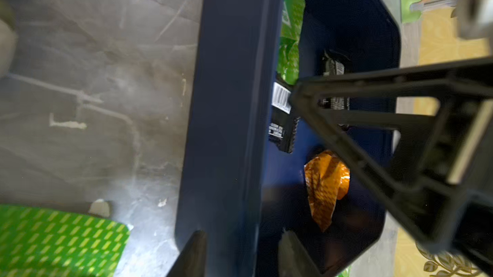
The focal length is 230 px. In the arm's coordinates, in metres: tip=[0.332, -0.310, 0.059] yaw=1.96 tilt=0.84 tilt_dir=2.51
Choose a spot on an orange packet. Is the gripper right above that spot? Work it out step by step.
Orange packet: pixel (327, 186)
Where the gripper would land: (236, 242)
Error right in the picture ~ 0.135 m
Error up in the picture ~ -0.020 m, ignoring height (the point only appears above the landing spot because of the viewpoint)
Picture right, in the arm's axes = (cos(yaw), sin(yaw)) = (cos(1.96), sin(1.96)) = (-0.379, 0.925)
Picture up, in the arm's axes = (-sin(yaw), cos(yaw)) = (-0.925, -0.379)
Move = error right * picture right + error up * picture up = 0.135 * (-0.379, 0.925) + (-0.020) * (-0.925, -0.379) = (-0.033, 0.132) m
Goal = tip + move = (0.332, -0.310) + (-0.033, 0.132) = (0.299, -0.178) m
Length of the move = sqrt((-0.033)**2 + 0.132**2) = 0.136 m
Lined up (within 0.02 m)? 0.136 >= 0.02, so no
